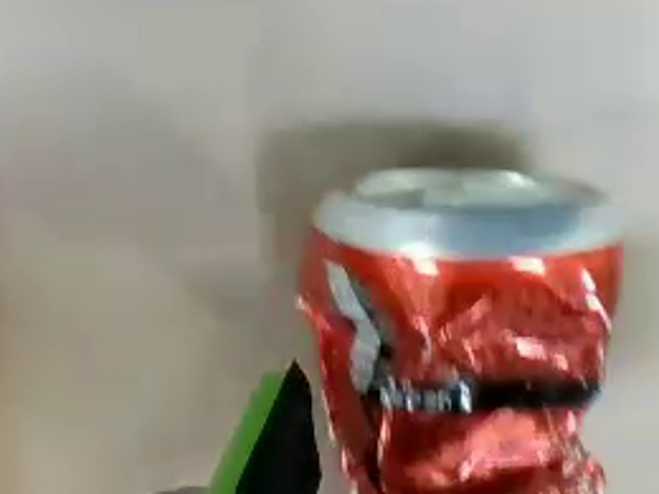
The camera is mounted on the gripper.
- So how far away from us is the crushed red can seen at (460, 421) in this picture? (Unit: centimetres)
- About 13 cm.
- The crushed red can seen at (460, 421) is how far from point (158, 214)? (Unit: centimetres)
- It's about 7 cm.
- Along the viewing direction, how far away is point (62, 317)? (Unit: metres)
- Estimated at 0.16 m.
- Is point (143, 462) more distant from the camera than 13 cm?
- Yes.
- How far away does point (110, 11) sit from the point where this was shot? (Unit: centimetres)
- It's about 15 cm away.
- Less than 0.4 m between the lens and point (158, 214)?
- Yes.
